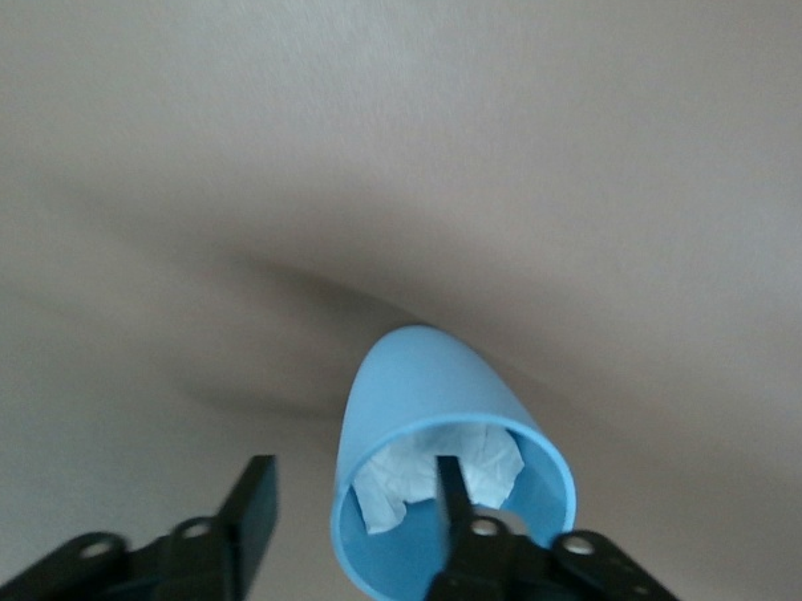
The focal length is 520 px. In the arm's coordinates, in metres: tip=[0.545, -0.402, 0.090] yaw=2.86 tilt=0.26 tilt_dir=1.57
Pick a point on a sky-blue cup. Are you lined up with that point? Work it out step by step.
Sky-blue cup: pixel (422, 381)
Going straight down, the gripper lands at: (352, 429)
Gap right in the image ≈ 0.025 m
Gap up in the image ≈ 0.022 m
Image right, in the arm's axes = (cos(yaw), sin(yaw)) = (cos(2.86), sin(2.86)) = (-0.961, 0.278)
Image up, in the arm's axes = (-sin(yaw), cos(yaw)) = (-0.278, -0.961)
Move = gap right * image right + gap up * image up = 0.025 * (-0.961, 0.278) + 0.022 * (-0.278, -0.961) = (-0.030, -0.014) m
Target = tip + move = (0.545, -0.402) + (-0.030, -0.014) = (0.515, -0.416) m
Distance to move = sqrt((-0.030)^2 + (-0.014)^2) = 0.033 m
Lined up (within 0.02 m)? 0.033 >= 0.02, so no
